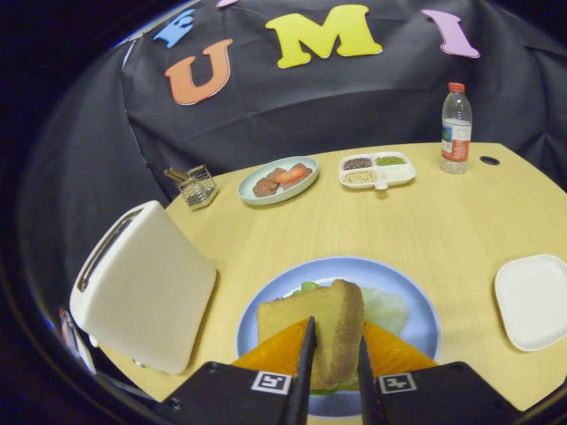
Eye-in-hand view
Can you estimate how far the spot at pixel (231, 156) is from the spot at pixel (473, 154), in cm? The distance is about 84.0 centimeters.
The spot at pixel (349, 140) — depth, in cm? Maybe 68.8 centimeters.
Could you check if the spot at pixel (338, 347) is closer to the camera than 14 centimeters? Yep
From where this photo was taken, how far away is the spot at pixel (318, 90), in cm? Approximately 60.4 centimeters.
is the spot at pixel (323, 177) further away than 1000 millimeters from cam Nope
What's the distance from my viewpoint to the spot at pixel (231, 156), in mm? It's 821 millimeters away.
